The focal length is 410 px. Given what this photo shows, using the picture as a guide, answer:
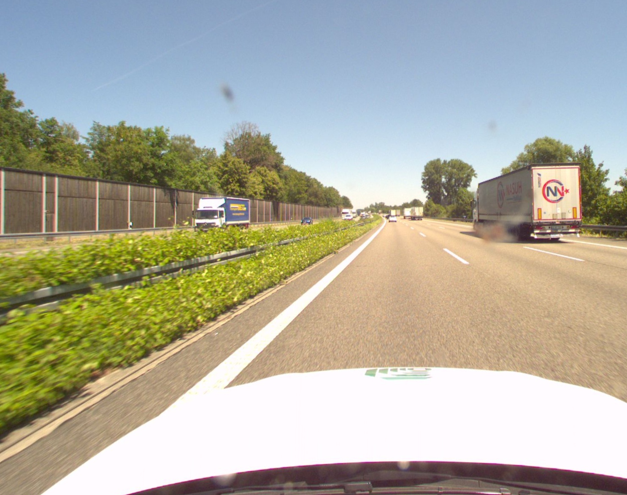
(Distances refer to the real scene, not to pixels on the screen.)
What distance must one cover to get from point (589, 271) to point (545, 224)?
9563mm

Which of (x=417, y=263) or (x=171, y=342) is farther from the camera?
(x=417, y=263)

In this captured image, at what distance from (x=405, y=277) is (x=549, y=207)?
12224mm

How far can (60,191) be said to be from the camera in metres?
33.9

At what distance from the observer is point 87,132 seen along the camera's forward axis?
2640 inches

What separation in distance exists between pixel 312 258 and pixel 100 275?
7.55 meters

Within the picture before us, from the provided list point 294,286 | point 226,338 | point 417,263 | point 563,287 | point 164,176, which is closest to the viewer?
point 226,338

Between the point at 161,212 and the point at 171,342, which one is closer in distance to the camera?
the point at 171,342

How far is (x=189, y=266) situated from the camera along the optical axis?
8921 mm

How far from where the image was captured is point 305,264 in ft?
41.3

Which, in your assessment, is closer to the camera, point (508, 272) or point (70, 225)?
point (508, 272)

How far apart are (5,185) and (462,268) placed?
29973 mm

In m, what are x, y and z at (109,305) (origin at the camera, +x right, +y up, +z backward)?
(-2.60, -0.72, -6.15)

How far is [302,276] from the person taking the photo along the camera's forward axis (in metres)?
10.9

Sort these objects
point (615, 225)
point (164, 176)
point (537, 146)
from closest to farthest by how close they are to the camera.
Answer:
point (615, 225)
point (164, 176)
point (537, 146)

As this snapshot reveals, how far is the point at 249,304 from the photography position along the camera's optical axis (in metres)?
7.86

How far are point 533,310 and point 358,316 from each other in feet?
8.99

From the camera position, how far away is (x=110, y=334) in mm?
4999

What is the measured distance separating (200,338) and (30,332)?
188cm

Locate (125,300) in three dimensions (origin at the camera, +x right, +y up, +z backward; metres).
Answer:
(-2.19, -0.61, -5.59)

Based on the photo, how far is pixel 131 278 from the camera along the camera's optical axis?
23.5ft

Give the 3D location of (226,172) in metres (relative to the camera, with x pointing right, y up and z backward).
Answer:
(-13.51, 12.37, -70.50)

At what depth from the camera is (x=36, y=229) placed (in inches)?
1268
